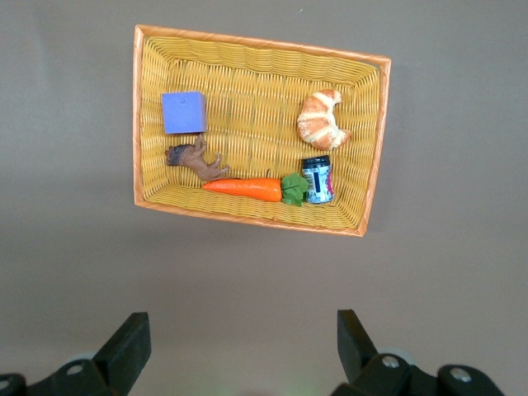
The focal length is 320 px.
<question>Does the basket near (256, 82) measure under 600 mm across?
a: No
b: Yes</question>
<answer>b</answer>
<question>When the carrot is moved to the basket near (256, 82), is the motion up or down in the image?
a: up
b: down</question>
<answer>a</answer>
